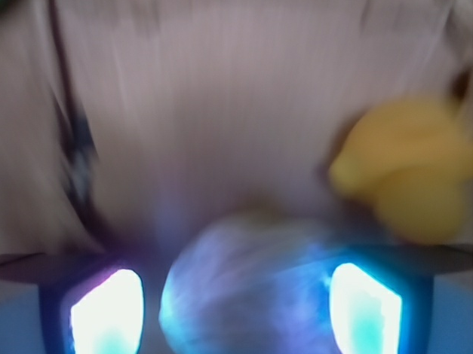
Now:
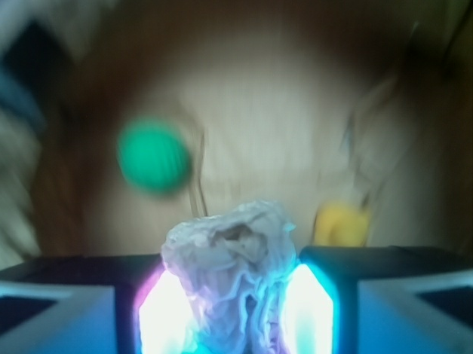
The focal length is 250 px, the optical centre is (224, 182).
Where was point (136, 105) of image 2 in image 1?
out of view
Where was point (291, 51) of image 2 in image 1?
out of view
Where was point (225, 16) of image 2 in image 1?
out of view
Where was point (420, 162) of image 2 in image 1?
out of view
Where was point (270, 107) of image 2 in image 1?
out of view
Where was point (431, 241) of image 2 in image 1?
out of view
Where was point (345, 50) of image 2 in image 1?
out of view
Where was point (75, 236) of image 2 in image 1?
out of view
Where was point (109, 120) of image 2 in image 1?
out of view
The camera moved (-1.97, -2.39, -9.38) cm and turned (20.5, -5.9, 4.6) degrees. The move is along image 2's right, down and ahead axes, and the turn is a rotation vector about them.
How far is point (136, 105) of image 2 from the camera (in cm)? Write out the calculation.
Same point in image 1: out of view, so can't triangulate
Depth ≈ 16.9 cm
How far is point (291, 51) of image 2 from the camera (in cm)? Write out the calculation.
Same point in image 1: out of view, so can't triangulate
Depth ≈ 15.6 cm
